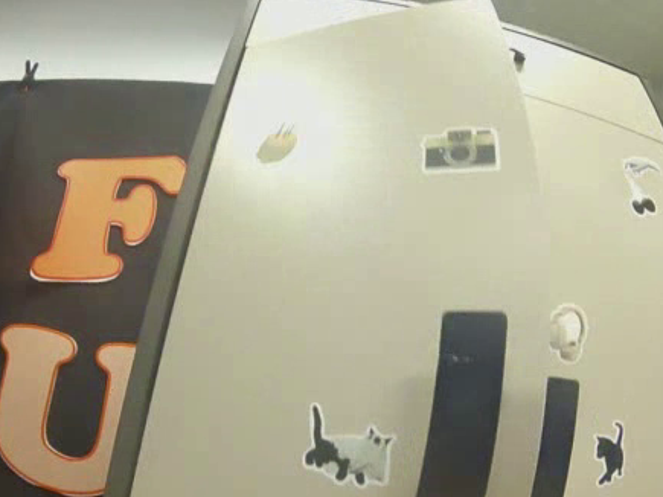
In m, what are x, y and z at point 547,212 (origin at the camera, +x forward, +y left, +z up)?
(0.415, -0.198, 0.043)

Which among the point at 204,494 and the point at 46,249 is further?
the point at 46,249

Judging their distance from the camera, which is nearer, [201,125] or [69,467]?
[201,125]

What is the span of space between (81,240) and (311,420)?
697 mm

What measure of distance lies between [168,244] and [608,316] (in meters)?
0.372

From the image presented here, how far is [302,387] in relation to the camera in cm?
31.1

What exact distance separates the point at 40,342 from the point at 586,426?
813 mm

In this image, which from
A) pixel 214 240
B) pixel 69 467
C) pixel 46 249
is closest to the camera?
pixel 214 240

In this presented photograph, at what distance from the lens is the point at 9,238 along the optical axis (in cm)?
79.7

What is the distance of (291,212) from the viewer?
0.372 m

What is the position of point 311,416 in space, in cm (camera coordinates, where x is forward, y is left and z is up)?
(30.2, 1.0, -12.5)

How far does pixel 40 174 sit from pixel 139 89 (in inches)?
12.78

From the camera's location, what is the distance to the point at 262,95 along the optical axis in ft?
1.434

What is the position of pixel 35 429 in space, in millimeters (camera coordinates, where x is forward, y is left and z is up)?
(660, 496, -340)

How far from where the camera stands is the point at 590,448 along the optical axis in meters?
0.317

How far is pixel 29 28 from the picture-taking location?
1395 millimetres

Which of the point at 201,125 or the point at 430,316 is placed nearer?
the point at 430,316

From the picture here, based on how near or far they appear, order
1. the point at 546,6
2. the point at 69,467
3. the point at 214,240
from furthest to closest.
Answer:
the point at 546,6 > the point at 69,467 > the point at 214,240

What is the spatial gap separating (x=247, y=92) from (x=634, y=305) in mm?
416

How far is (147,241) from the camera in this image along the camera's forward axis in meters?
0.831

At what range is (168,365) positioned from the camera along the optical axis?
0.309 metres

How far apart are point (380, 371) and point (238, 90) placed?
0.316 meters

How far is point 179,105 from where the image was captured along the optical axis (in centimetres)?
99.4
